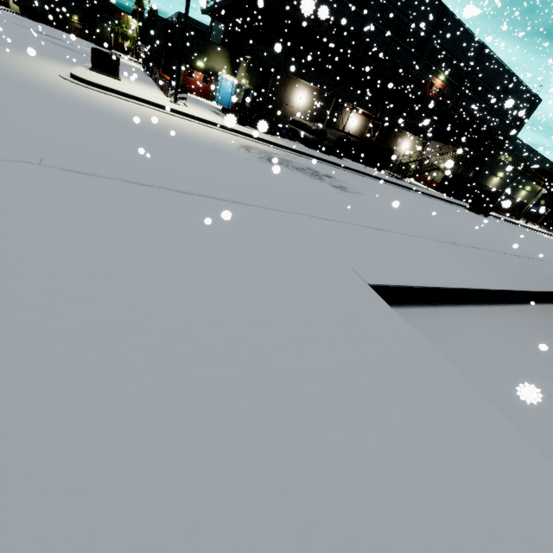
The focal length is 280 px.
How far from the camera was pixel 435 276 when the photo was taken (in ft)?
18.6

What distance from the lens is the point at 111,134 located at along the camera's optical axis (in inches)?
285

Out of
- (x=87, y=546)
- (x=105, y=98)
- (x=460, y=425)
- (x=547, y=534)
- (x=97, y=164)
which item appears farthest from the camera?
(x=105, y=98)

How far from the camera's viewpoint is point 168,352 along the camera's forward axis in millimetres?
2033

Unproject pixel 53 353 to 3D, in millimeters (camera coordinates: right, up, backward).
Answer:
(-1404, -486, -1738)

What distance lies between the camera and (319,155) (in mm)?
19062

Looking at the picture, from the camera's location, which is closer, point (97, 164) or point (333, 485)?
point (333, 485)

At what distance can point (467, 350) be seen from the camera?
4570mm

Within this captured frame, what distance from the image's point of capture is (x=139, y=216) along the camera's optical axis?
3.58m

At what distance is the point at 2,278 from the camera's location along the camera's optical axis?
2.08 meters

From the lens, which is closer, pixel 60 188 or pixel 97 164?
pixel 60 188

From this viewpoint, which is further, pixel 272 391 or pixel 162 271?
pixel 162 271

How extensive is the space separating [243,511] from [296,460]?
1.39 feet

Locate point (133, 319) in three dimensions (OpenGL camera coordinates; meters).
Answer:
(-1.13, -0.34, -2.18)

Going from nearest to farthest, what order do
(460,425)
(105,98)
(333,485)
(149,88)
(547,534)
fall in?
(333,485) → (547,534) → (460,425) → (105,98) → (149,88)

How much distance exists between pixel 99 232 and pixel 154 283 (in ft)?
3.38

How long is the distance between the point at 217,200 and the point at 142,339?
3.49m

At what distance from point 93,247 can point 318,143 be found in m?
24.2

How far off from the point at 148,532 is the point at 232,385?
0.87 m

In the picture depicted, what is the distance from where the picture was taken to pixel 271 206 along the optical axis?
18.8 ft

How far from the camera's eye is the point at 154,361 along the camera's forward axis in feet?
6.34

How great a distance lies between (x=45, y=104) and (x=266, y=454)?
33.7 feet

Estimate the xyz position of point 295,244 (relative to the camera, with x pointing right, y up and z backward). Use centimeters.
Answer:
(32, 54, -458)
